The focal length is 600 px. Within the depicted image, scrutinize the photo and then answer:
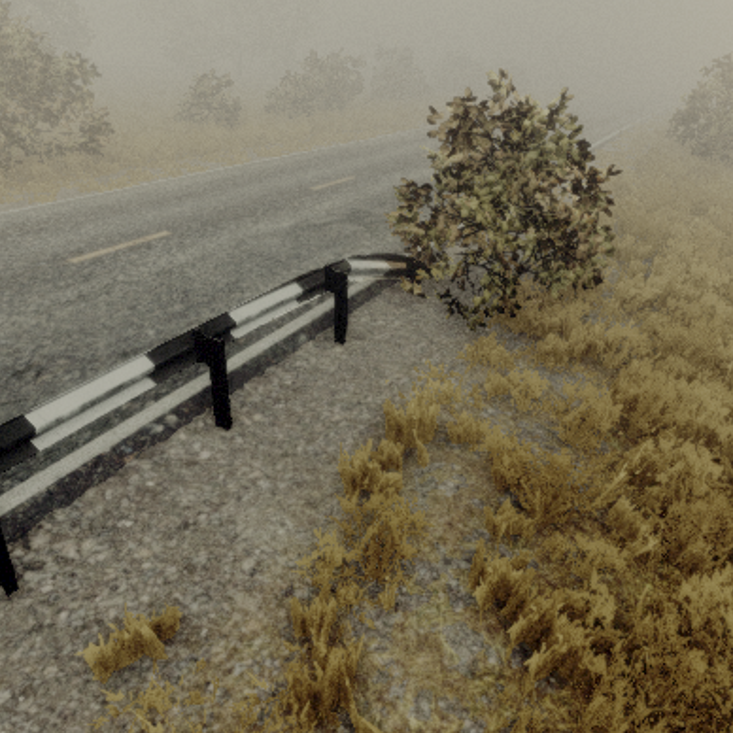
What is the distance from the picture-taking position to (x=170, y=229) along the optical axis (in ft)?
33.0

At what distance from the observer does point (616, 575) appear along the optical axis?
13.6ft

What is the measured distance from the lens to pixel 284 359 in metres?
6.59

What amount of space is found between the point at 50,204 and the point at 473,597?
11299 millimetres

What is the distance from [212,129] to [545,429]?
17.5 metres

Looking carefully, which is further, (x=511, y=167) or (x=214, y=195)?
(x=214, y=195)

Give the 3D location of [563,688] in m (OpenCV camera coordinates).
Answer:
(1.12, 1.78, 3.43)

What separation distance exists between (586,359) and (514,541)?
123 inches

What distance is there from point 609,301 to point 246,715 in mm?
6993

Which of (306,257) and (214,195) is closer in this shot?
(306,257)

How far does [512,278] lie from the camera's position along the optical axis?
6.30 metres

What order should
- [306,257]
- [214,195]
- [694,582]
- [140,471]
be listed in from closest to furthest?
[694,582] → [140,471] → [306,257] → [214,195]

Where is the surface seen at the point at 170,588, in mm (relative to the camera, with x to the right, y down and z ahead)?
(-1188, 1356, 4008)

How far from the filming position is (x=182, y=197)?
482 inches

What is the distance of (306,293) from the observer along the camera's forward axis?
6.66m

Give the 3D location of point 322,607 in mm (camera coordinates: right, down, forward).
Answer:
(-233, 1353, 3595)

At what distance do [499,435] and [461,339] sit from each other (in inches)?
107

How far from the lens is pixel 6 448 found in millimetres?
3988

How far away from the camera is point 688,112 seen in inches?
715

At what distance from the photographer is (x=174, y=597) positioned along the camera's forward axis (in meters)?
3.94

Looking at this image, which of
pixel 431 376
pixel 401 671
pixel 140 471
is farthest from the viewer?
pixel 431 376

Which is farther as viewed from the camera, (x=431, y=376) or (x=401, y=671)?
(x=431, y=376)
